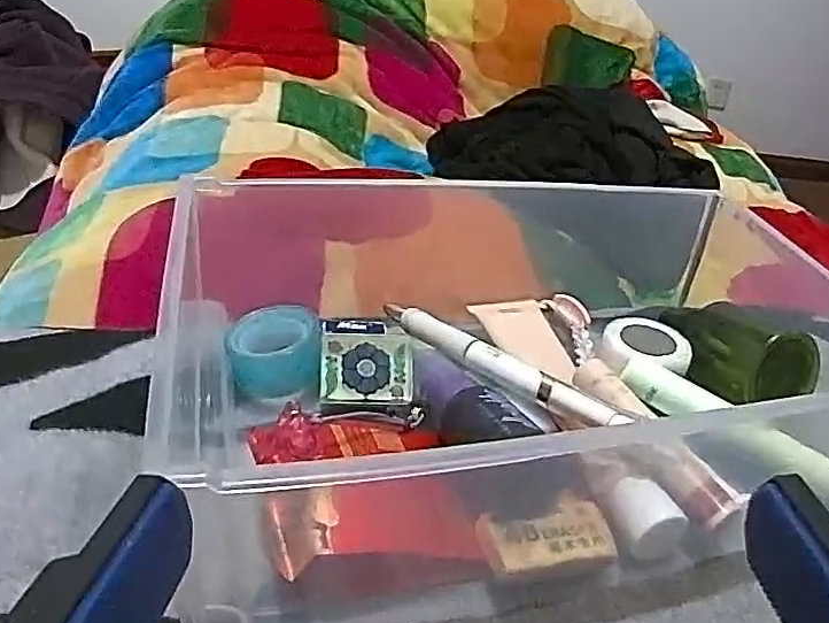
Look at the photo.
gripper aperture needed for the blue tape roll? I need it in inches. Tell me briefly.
Around 1.4 inches across.
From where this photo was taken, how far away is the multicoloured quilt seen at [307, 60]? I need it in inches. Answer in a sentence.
It's 29.9 inches away.
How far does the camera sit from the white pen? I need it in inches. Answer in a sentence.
Its depth is about 10.3 inches.
